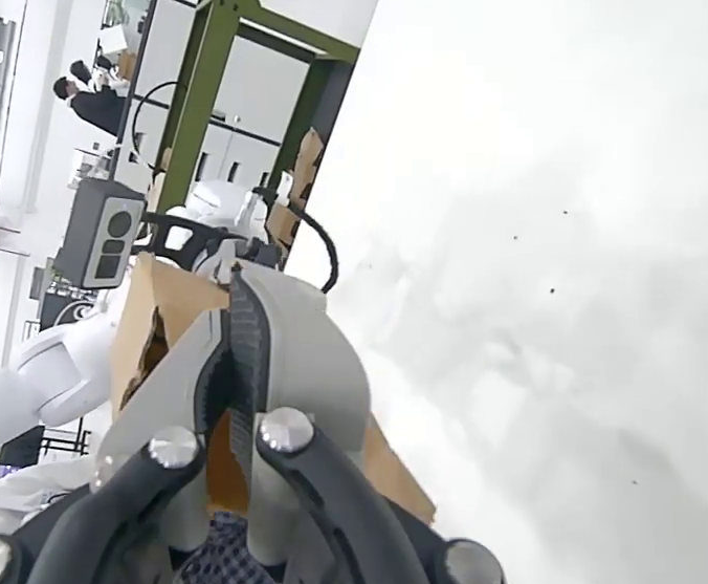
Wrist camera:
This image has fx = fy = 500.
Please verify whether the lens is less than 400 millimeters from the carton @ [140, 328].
Yes
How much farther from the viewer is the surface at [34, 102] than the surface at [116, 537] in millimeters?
5350 millimeters
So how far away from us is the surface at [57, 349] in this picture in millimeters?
516 millimeters
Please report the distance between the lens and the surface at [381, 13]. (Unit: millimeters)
643 millimeters
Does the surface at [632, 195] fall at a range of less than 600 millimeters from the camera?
Yes
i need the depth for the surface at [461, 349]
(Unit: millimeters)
423 millimeters
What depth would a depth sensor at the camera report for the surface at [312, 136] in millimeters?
1162 millimeters
